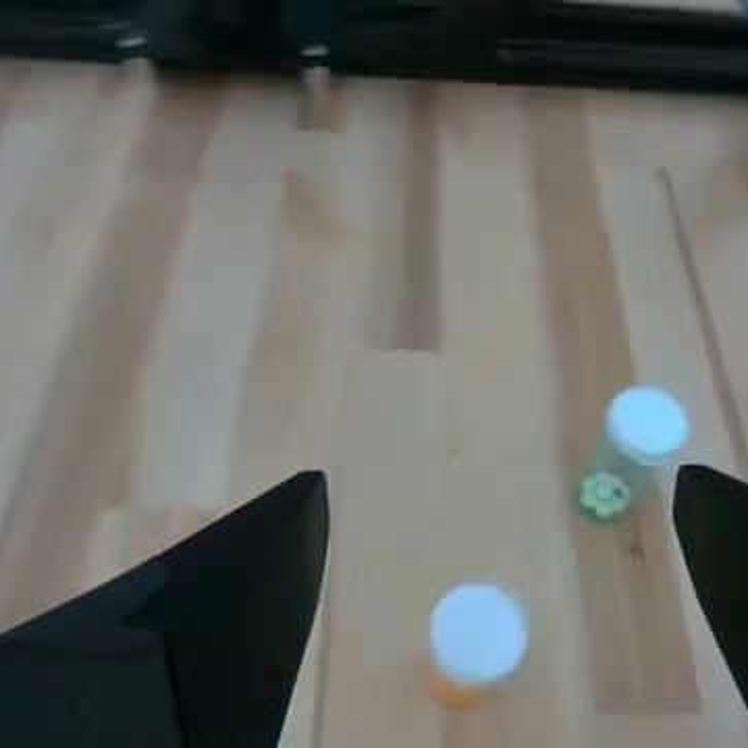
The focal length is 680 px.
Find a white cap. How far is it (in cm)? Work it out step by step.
Pixel: (645, 414)
Endpoints: (607, 426), (688, 426)
Span in pixels = 688 − 607 = 81 px
Actual span ≈ 2.8 cm
Depth = focal length × actual span / span in pixels = 680 × 2.8 / 81 = 23.5 cm
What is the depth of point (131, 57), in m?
0.412
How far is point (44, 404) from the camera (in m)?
0.284
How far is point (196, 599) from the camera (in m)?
0.065
